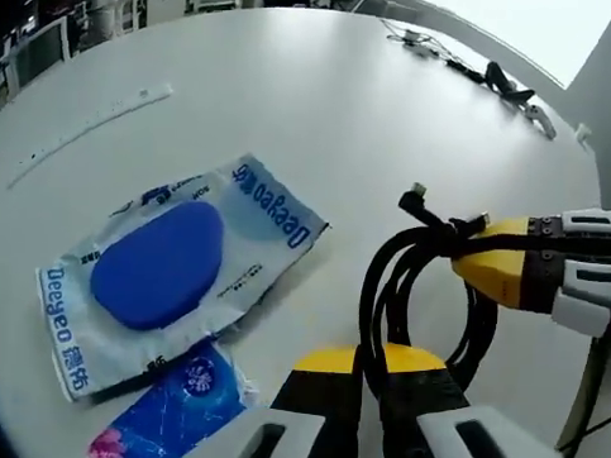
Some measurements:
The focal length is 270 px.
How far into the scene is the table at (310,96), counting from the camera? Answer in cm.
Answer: about 32 cm
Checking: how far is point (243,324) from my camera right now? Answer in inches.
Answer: about 6 in
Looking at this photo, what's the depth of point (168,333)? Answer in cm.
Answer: about 13 cm
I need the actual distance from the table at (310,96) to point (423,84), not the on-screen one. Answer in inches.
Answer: about 11 in
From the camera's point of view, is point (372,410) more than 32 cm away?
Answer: no
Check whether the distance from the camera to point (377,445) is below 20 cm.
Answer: yes
